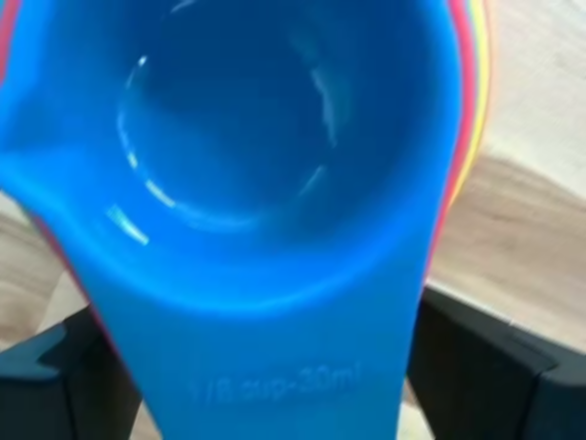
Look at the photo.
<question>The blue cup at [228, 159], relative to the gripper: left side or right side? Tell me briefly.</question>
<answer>It's left for the blue cup at [228, 159].</answer>
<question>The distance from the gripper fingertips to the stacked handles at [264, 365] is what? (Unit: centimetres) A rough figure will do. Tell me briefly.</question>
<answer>Looks like 5 centimeters.</answer>
